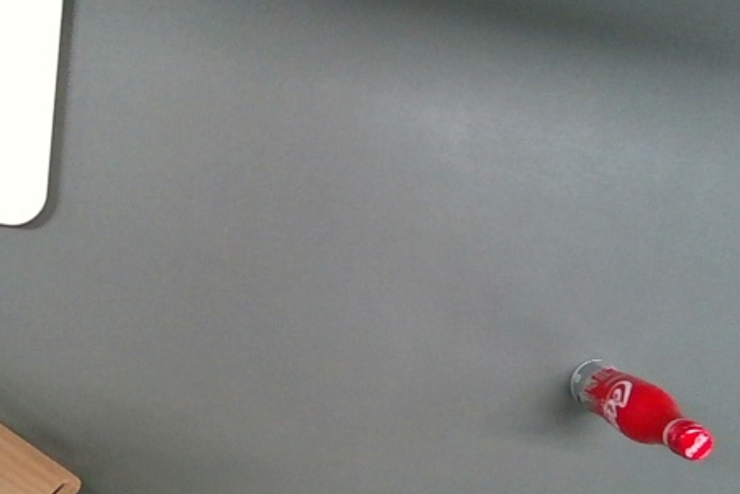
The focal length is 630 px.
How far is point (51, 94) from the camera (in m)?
0.607
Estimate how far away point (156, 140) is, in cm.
61.6
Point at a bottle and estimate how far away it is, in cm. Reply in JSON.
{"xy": [642, 412], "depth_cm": 52.3}
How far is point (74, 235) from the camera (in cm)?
62.6
